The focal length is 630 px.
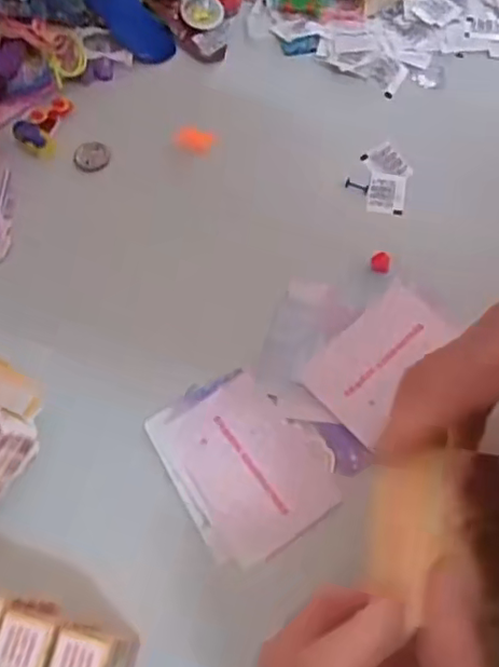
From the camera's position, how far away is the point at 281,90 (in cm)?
44.4

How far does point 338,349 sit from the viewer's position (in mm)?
357

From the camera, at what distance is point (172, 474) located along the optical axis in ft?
1.098

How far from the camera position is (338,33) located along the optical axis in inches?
18.38

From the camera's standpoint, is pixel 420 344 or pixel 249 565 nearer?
pixel 249 565

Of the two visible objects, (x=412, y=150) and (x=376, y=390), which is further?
(x=412, y=150)

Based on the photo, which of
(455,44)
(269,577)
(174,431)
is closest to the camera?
(269,577)

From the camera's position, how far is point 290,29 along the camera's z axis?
0.470 m

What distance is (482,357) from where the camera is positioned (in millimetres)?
224

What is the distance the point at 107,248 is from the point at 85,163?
70mm

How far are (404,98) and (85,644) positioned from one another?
387mm

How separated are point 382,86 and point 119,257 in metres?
0.221

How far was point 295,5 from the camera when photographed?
1.564ft

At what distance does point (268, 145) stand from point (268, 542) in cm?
25.3

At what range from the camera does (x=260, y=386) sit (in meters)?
0.351

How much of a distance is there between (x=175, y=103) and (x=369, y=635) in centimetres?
37.2

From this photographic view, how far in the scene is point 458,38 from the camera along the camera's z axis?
464 millimetres

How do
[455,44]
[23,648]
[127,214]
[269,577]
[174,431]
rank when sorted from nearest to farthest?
[23,648] → [269,577] → [174,431] → [127,214] → [455,44]

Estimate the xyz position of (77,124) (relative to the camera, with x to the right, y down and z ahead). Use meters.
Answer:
(-0.119, -0.144, 0.442)

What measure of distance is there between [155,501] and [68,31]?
32.2cm

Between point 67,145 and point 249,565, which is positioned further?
point 67,145

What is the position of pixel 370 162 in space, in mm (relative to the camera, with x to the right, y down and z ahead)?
(80, -113, 417)

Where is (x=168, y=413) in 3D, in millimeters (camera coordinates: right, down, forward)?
(-44, 44, 349)
